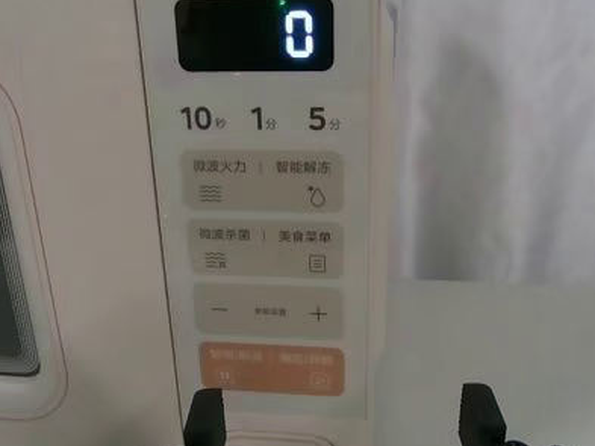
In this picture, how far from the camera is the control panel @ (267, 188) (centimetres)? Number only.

21.5

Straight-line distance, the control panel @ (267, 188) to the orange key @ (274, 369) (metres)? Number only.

0.077

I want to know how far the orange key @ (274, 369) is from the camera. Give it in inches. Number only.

9.6

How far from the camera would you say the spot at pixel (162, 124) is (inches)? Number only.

8.3

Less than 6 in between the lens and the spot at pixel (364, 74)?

No

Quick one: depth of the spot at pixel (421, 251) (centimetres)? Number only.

60.3

